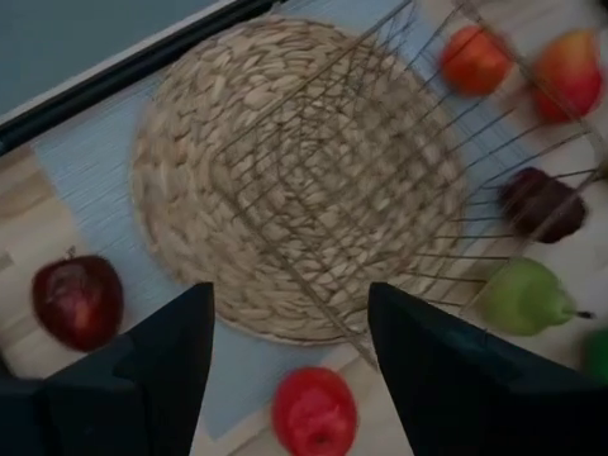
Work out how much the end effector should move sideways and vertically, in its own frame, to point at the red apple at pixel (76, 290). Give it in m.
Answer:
left 0.164 / down 0.109
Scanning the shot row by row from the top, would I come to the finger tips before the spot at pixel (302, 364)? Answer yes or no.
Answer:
Yes
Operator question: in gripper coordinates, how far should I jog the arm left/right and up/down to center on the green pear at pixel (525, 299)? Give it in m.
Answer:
right 0.248 / down 0.142
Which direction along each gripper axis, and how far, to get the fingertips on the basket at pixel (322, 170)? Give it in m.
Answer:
right 0.059 / down 0.036 / forward 0.353
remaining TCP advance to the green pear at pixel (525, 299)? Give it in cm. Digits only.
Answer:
25.4
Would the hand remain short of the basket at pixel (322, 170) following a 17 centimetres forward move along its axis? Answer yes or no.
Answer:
Yes
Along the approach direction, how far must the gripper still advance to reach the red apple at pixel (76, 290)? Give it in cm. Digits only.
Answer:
21.0
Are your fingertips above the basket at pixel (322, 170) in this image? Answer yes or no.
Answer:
No
